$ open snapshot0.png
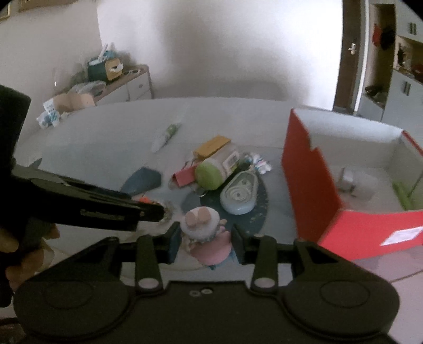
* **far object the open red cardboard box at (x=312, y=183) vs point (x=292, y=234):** point (x=292, y=234)
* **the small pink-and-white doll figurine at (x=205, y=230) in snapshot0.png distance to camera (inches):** 5
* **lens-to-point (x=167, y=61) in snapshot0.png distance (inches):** 41
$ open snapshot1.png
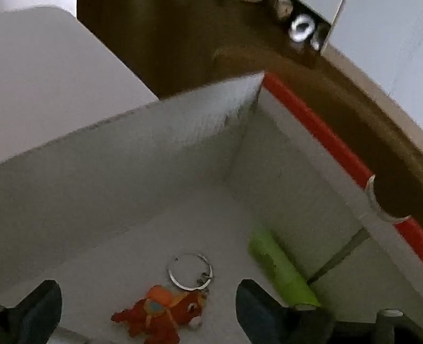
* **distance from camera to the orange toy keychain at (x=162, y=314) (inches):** 8
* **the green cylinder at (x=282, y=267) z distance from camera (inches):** 10
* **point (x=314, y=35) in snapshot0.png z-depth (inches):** 30
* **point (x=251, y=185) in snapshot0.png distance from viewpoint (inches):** 11
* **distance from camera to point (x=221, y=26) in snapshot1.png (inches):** 72
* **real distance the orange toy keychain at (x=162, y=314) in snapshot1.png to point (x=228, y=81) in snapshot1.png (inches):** 5
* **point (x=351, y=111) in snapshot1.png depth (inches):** 13
